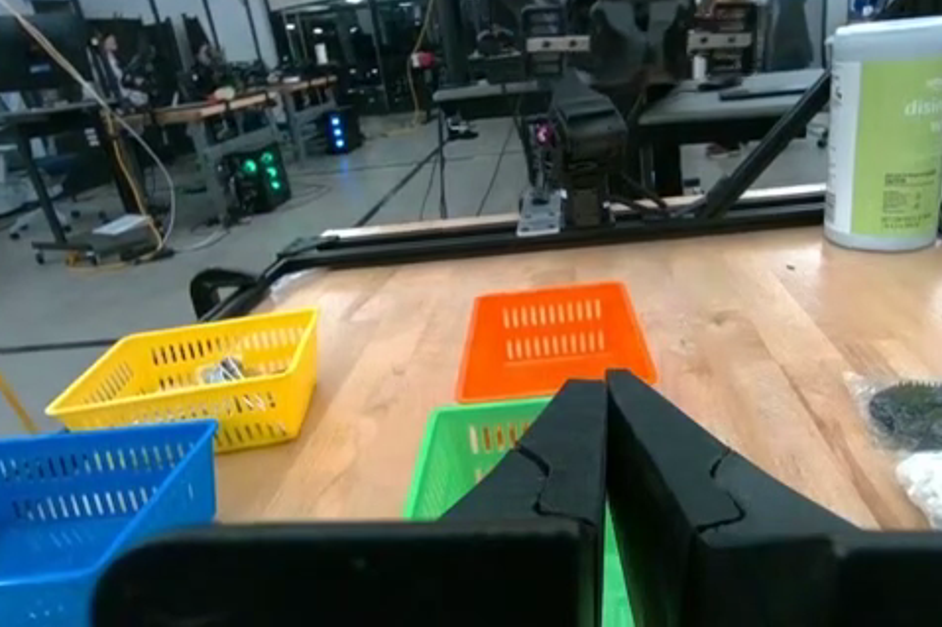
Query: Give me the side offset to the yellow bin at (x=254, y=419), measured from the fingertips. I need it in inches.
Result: 7.9 in left.
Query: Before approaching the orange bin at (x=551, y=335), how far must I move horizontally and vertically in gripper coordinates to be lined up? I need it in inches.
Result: 0.2 in left and 5.9 in down.
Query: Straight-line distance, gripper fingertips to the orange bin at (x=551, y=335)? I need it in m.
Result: 0.380 m.
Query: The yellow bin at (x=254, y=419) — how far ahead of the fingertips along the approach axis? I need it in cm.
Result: 26.5 cm.
